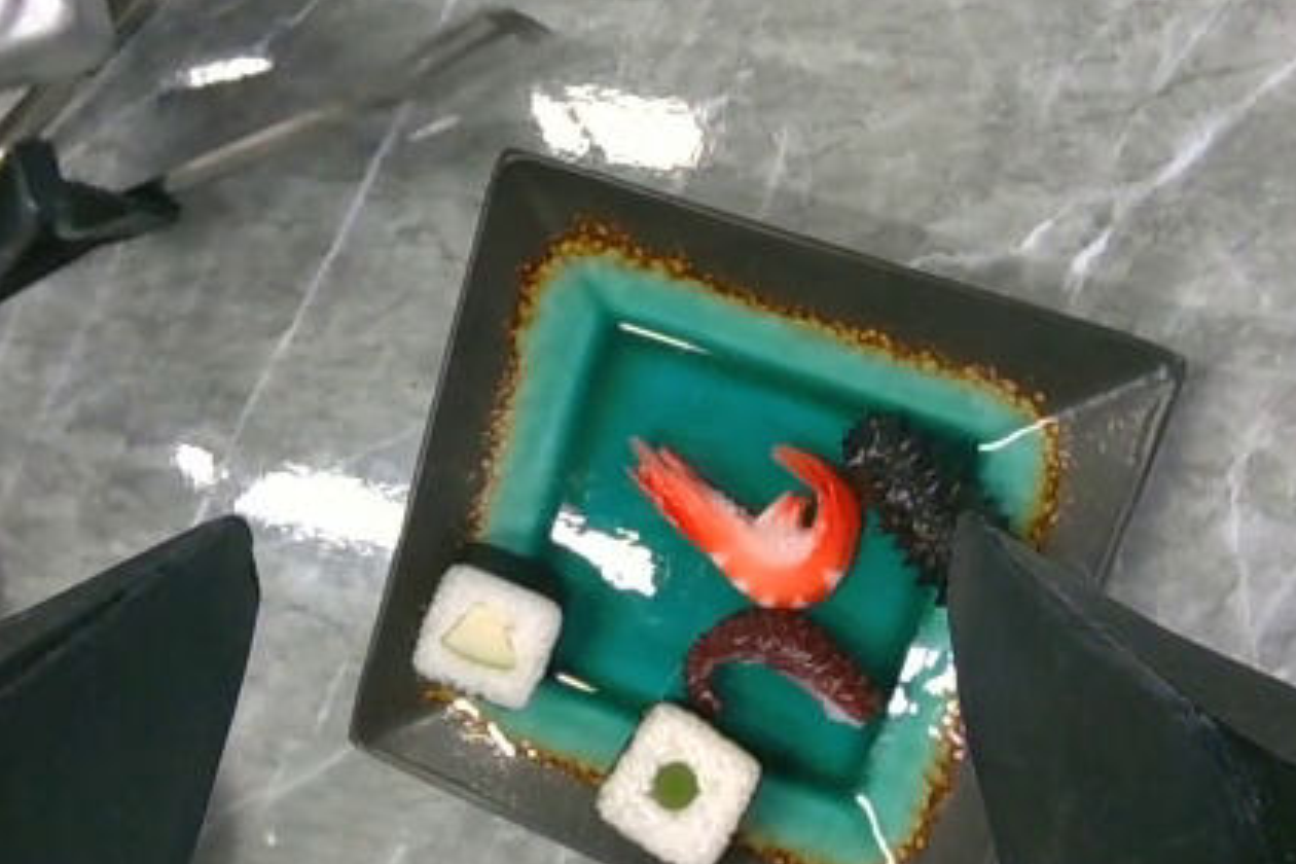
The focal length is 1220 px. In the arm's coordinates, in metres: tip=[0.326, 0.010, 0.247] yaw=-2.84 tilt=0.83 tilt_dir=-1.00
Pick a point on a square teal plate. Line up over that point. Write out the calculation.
Square teal plate: at (631, 313)
Spot straight below the gripper: (835, 399)
Error right in the image ≈ -0.063 m
Error up in the image ≈ 0.025 m
Image right, in the arm's axes = (cos(yaw), sin(yaw)) = (cos(-2.84), sin(-2.84)) = (-0.955, -0.297)
Image up, in the arm's axes = (-sin(yaw), cos(yaw)) = (0.297, -0.955)
Move = error right * image right + error up * image up = -0.063 * (-0.955, -0.297) + 0.025 * (0.297, -0.955) = (0.068, -0.005) m
Goal = tip + move = (0.326, 0.010) + (0.068, -0.005) = (0.394, 0.005) m
Length of the move = sqrt(0.068^2 + (-0.005)^2) = 0.068 m
Lined up to begin with (within 0.02 m)? 0.068 >= 0.02, so no
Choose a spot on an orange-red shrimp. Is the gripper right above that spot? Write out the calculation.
Orange-red shrimp: at (782, 556)
Spot straight below the gripper: (835, 399)
Error right in the image ≈ -0.014 m
Error up in the image ≈ -0.047 m
Image right, in the arm's axes = (cos(yaw), sin(yaw)) = (cos(-2.84), sin(-2.84)) = (-0.955, -0.297)
Image up, in the arm's axes = (-sin(yaw), cos(yaw)) = (0.297, -0.955)
Move = error right * image right + error up * image up = -0.014 * (-0.955, -0.297) + (-0.047) * (0.297, -0.955) = (-0.001, 0.049) m
Goal = tip + move = (0.326, 0.010) + (-0.001, 0.049) = (0.325, 0.059) m
Length of the move = sqrt((-0.001)^2 + 0.049^2) = 0.049 m
Lined up (within 0.02 m)? 0.049 >= 0.02, so no
